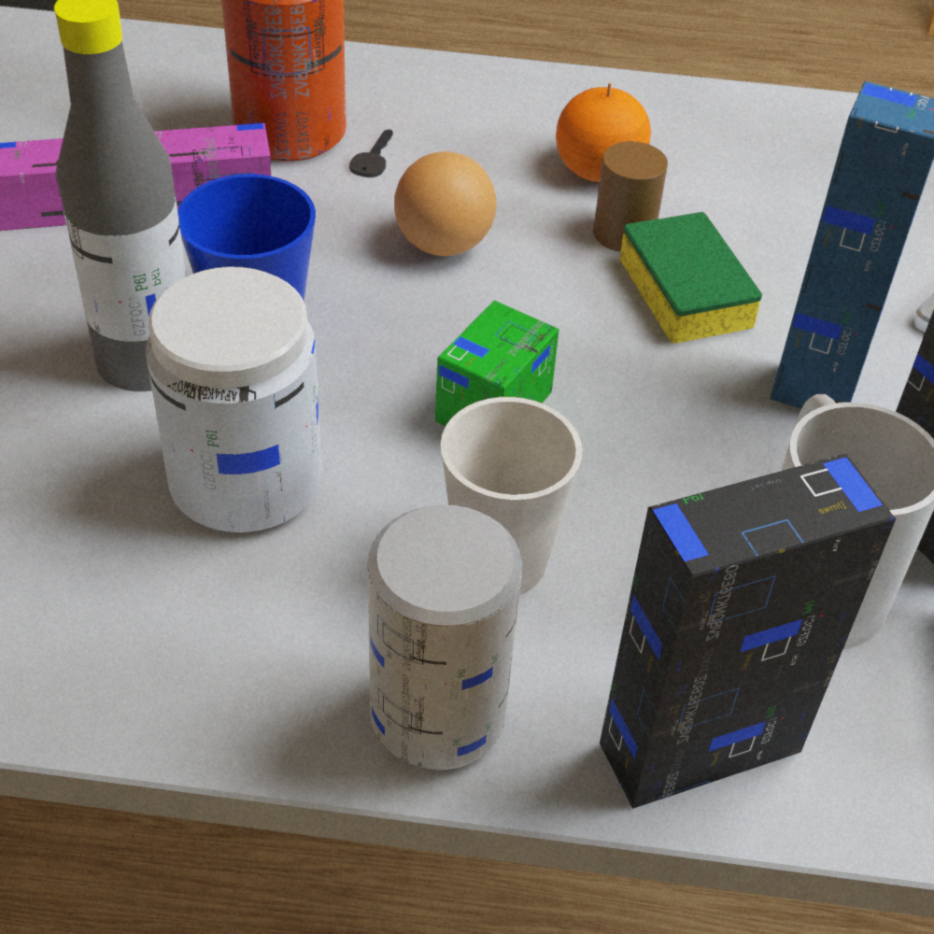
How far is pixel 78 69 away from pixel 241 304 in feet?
0.456

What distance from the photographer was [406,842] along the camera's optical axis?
2.174 feet

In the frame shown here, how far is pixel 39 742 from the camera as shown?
26.23 inches

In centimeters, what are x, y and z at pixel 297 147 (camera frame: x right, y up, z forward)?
(-11.8, 22.3, 97.8)

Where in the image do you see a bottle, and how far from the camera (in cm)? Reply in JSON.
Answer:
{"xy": [114, 194], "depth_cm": 72.7}

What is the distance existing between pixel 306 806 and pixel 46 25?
2.376 ft

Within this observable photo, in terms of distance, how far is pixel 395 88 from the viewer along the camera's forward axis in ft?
3.485

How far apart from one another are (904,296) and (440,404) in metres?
0.330

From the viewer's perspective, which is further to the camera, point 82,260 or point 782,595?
point 82,260

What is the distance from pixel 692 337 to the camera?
876mm

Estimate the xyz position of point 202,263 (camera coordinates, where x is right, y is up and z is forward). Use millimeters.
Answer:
(-152, 116, 804)

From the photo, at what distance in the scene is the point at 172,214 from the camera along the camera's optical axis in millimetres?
763

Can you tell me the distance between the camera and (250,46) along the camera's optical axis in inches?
36.41

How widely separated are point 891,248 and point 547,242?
0.869 feet

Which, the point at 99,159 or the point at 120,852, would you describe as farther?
the point at 120,852

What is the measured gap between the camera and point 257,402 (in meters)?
0.685

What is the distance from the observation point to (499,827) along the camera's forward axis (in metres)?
0.646

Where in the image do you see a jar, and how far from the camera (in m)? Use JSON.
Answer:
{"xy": [235, 398], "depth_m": 0.681}

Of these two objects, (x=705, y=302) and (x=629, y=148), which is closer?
(x=705, y=302)
